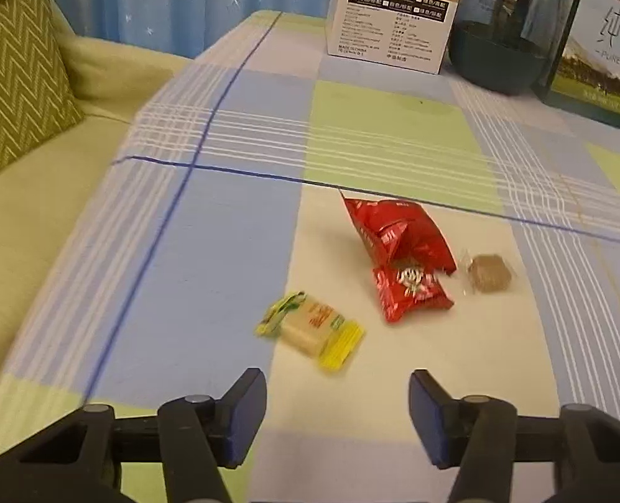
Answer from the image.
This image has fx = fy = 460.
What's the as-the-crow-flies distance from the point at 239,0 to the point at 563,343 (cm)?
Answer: Straight line: 90.8 cm.
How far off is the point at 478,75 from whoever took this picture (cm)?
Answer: Its depth is about 49.3 cm.
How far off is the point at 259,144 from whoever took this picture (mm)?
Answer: Maybe 336 mm.
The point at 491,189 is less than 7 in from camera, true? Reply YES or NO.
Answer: NO
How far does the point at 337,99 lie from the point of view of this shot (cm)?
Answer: It's about 40.8 cm away.
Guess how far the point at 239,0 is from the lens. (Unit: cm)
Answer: 86.8 cm from the camera.
